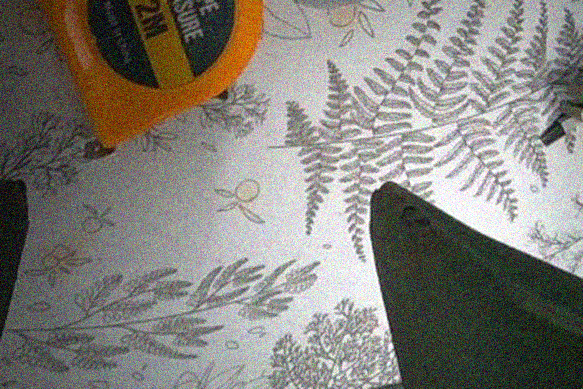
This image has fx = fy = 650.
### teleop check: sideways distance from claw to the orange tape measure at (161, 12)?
9 mm left.

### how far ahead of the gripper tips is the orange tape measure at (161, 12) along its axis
Roughly 48 mm.

